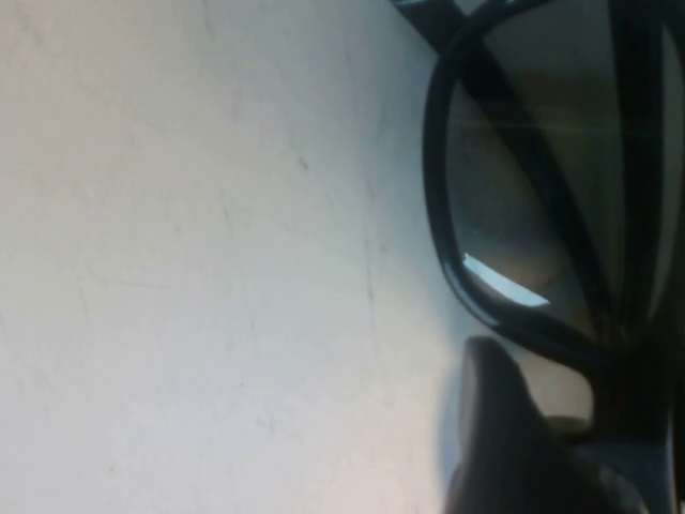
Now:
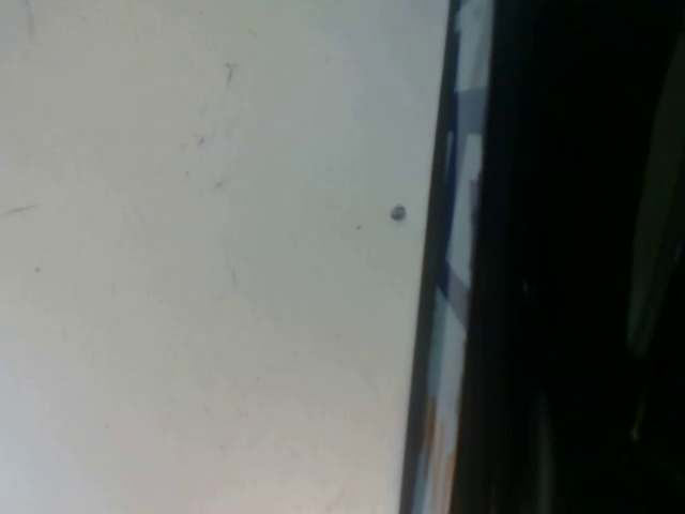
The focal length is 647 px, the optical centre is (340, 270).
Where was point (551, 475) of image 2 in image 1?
on the gripper
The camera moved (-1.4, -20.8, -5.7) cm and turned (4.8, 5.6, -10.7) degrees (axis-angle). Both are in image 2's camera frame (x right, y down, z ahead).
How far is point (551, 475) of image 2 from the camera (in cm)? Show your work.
In image 1: it moves with the camera, so can't triangulate
Estimated depth: about 7.4 cm
